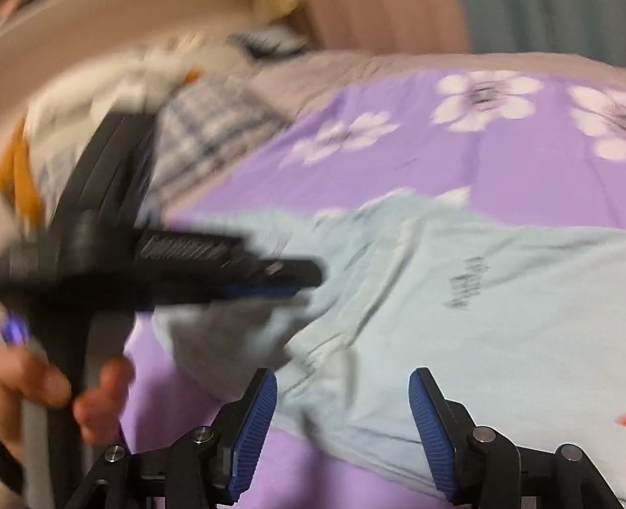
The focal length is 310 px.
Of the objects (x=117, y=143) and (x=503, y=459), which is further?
(x=117, y=143)

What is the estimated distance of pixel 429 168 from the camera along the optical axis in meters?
0.394

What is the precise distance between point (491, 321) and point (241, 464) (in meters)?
0.159

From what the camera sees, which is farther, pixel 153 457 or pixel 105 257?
pixel 105 257

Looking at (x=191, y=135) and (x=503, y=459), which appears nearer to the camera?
(x=503, y=459)

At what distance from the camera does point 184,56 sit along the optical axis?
1.004 metres

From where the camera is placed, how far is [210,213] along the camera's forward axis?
56.6cm

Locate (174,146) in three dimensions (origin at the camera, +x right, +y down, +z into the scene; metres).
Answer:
(-0.380, -0.301, 0.760)

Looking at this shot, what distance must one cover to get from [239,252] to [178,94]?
989 mm

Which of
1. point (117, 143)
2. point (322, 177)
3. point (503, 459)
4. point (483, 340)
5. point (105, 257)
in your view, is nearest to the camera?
point (503, 459)

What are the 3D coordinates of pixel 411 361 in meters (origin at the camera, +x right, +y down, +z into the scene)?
(0.057, 0.061, 0.167)

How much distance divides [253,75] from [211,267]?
1054mm

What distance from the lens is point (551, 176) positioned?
0.284 meters

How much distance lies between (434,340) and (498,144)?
365mm

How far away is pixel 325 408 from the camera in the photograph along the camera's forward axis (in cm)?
16.3

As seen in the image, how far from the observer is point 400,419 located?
0.142m

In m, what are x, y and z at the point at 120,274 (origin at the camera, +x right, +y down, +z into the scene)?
(-0.069, 0.005, 0.096)

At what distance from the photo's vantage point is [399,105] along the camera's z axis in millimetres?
633

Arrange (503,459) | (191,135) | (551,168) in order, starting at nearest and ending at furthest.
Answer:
(503,459), (551,168), (191,135)

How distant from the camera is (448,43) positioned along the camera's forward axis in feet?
3.443

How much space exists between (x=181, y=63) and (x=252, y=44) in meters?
0.339

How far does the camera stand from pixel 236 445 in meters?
0.071

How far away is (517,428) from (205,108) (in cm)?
98.2
